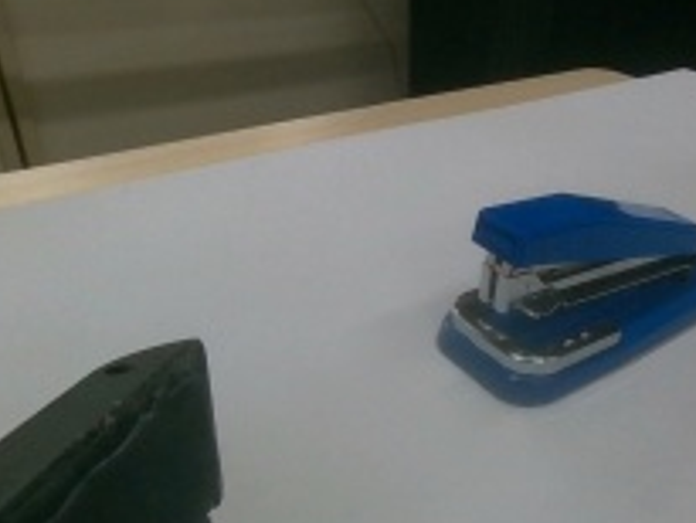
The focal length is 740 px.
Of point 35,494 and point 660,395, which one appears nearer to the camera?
point 35,494

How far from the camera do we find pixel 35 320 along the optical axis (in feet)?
1.001

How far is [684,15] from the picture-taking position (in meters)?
1.017

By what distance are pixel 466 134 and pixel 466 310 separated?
9.42 inches

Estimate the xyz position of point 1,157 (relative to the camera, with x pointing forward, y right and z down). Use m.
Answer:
(1.464, -0.603, -0.180)

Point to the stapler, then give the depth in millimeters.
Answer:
(589, 290), 267 millimeters

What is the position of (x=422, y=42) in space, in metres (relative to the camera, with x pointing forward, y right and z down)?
(1.654, 0.170, -0.479)

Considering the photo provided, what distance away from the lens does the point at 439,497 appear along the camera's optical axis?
21.5 cm

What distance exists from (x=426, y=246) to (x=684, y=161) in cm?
21.2

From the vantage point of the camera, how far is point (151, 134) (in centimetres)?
160.6

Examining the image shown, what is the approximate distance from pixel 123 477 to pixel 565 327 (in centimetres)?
21.3

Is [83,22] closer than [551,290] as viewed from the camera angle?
No

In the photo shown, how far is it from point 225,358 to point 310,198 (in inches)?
5.51

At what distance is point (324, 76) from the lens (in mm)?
1797

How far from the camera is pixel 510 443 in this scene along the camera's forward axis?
23.4cm

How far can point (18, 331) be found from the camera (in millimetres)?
299

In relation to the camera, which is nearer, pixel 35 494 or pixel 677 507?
pixel 35 494

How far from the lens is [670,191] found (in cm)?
41.0
